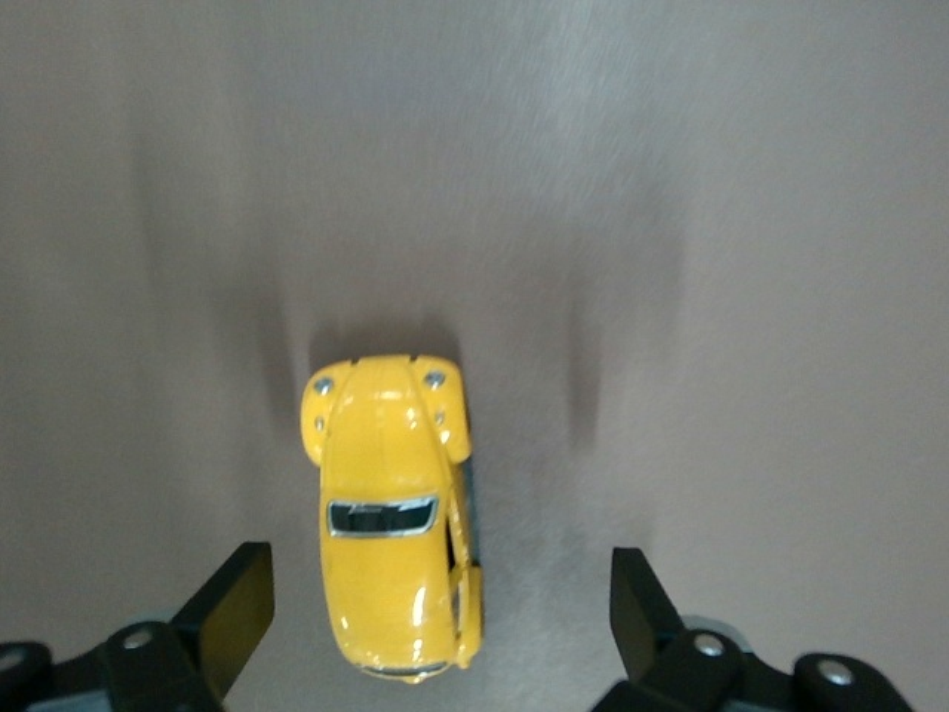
My fingers reach the car once I move 0.5 inches to the left, 0.9 inches up and 0.3 inches back.
